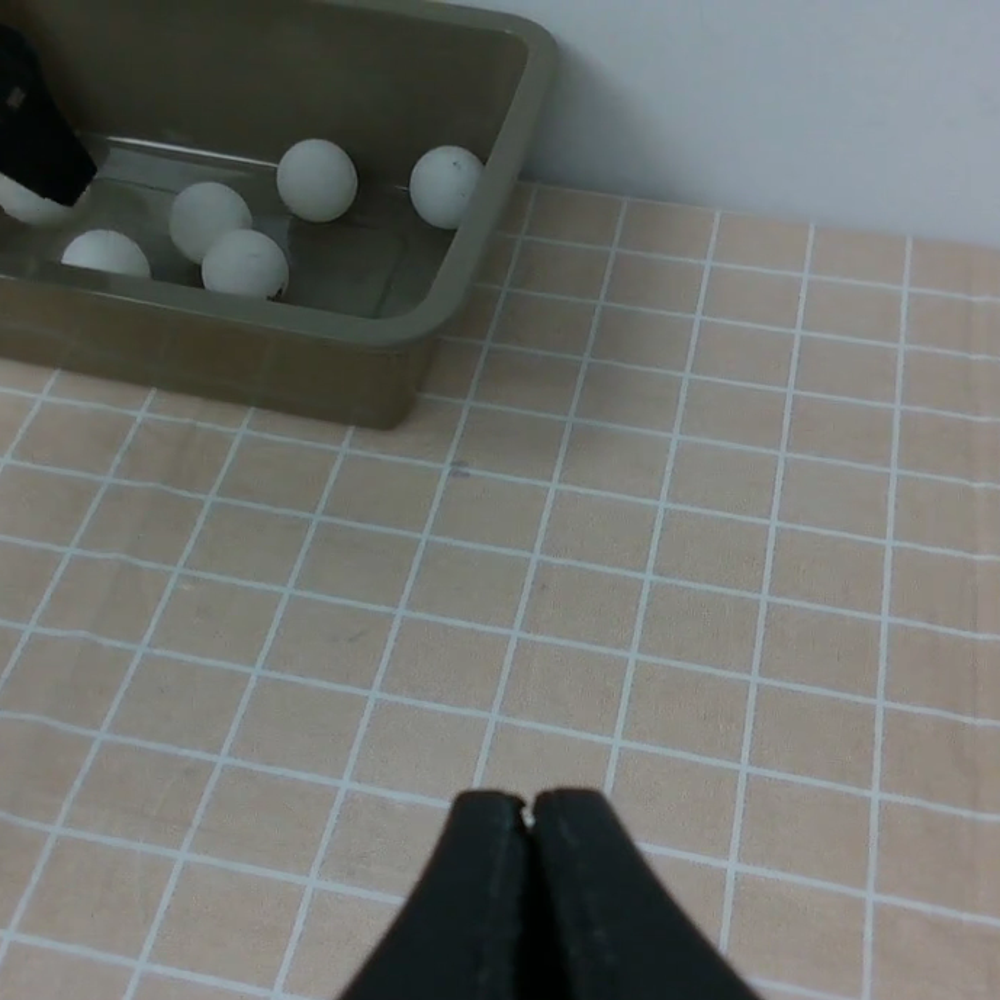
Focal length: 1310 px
Determine whether the ball at x=318, y=179 is narrower than 0.022 m.
A: Yes B: No
Answer: B: No
